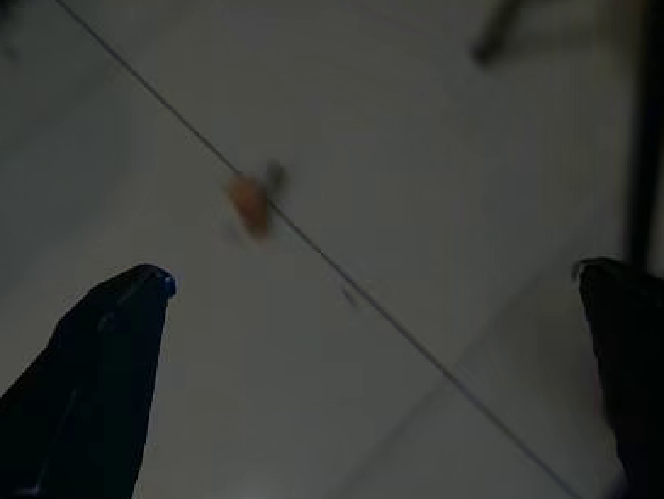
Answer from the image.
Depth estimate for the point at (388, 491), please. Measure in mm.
roughly 750 mm
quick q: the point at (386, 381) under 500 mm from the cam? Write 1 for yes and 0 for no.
0
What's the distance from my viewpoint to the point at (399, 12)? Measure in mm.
roughly 869 mm
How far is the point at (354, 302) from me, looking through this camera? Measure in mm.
roughly 804 mm
